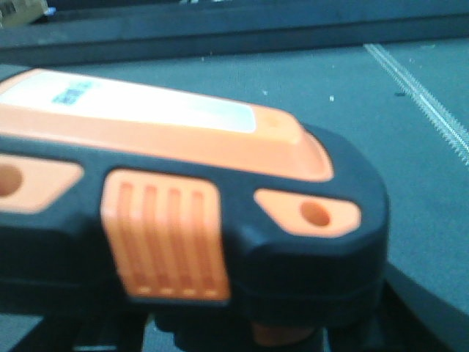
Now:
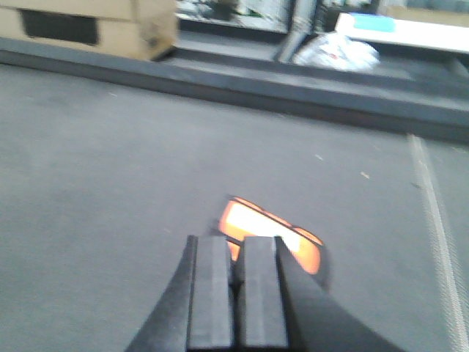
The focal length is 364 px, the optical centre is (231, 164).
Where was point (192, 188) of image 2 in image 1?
hidden
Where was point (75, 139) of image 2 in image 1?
out of view
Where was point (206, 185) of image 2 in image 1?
hidden
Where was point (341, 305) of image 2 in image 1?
hidden
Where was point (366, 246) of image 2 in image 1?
hidden
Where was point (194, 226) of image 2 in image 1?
hidden
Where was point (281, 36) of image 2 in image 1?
out of view
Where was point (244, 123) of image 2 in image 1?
[155, 77]
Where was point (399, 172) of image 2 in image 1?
[371, 85]
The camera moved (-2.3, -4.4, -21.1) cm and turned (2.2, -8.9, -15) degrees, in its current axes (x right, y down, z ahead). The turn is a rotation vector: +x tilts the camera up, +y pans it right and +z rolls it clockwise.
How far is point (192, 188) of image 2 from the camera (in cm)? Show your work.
In image 1: hidden, so can't triangulate
Estimated depth: about 62.3 cm
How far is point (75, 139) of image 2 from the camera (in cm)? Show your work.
In image 1: out of view, so can't triangulate
Estimated depth: about 74.6 cm
